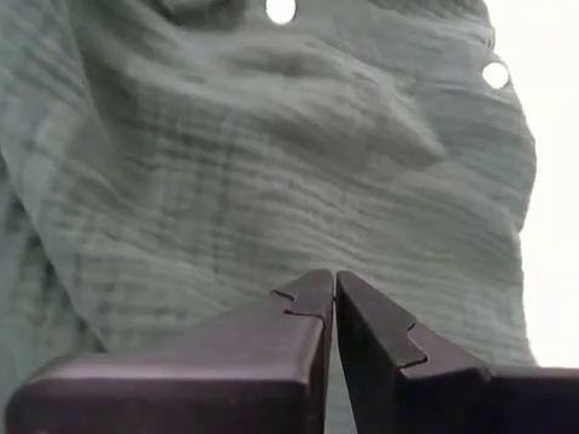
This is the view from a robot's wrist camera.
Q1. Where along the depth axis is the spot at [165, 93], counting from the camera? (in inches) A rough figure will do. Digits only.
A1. 5

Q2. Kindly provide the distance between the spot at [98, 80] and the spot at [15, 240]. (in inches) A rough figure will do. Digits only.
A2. 2

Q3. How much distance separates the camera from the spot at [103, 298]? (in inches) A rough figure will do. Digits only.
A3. 4

